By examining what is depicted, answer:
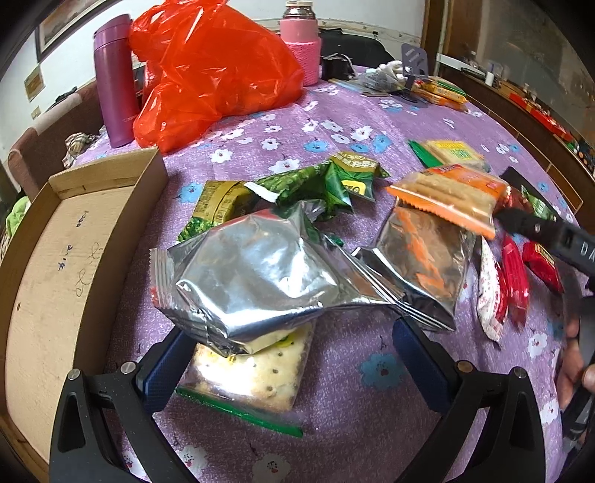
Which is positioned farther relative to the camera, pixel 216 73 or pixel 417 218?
pixel 216 73

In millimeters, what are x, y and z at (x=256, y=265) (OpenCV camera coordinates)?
(-16, 6, 86)

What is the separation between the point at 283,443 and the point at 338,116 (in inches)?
12.32

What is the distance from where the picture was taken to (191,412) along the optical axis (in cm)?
8.4

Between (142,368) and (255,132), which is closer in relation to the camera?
(142,368)

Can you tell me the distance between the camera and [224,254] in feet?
0.29

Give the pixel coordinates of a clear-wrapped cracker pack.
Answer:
[253, 375]

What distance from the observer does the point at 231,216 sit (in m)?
0.13

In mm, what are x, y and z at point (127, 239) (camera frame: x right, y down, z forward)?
(-117, -7, 126)

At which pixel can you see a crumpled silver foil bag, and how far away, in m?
(253,279), 0.083 m

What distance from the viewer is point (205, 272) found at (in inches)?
3.28

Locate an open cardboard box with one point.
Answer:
(56, 260)

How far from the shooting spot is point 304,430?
0.272ft

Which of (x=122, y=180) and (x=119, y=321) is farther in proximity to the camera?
(x=122, y=180)

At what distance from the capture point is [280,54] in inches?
8.95

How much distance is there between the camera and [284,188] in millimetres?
129

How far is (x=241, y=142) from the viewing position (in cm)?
21.5

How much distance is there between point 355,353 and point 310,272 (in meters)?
0.06

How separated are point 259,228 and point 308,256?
0.02 metres

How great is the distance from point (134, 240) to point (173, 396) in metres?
0.11
